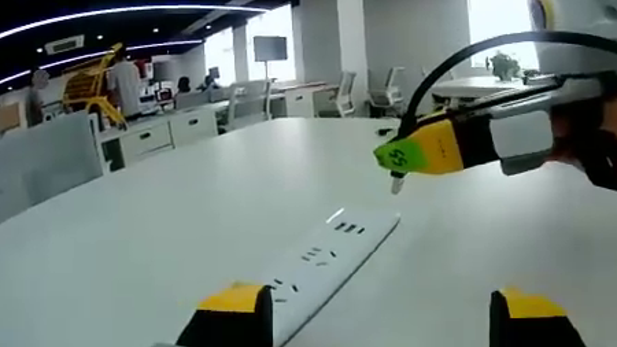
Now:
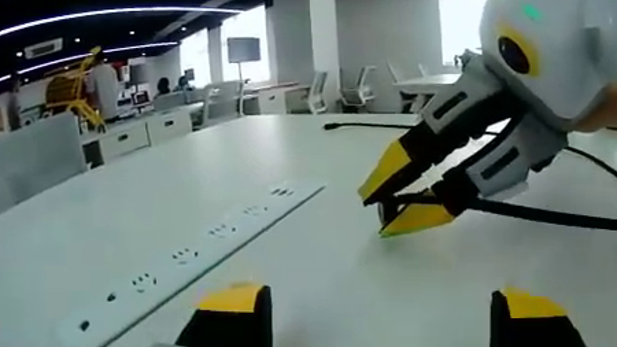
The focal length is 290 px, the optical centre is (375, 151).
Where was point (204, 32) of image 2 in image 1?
[230, 30]
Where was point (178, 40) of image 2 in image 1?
[203, 38]
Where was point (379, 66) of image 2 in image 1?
[407, 67]
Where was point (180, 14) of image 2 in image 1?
[204, 12]
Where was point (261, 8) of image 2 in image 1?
[287, 7]
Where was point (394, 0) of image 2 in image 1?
[422, 1]
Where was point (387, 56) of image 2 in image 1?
[415, 58]
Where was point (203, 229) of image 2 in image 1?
[247, 275]
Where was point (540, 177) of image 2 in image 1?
out of view
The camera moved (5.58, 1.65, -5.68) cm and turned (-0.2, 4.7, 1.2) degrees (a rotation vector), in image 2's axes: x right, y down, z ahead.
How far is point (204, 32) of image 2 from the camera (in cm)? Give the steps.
Same point in image 1: (230, 30)
Lens distortion: too large to triangulate
Estimated depth ~ 539.9 cm
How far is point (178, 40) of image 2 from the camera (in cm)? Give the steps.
Same point in image 1: (203, 38)
Lens distortion: too large to triangulate
Estimated depth ~ 533.2 cm
